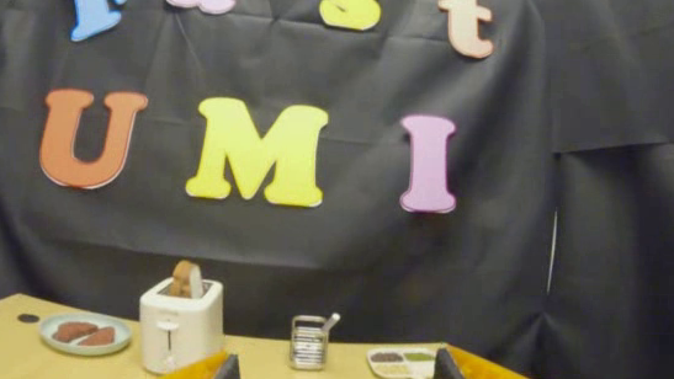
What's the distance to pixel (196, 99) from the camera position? 104.1 centimetres
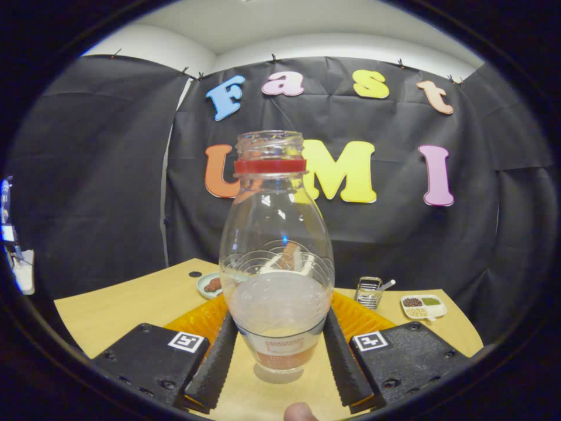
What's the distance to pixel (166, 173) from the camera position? 105.7 centimetres
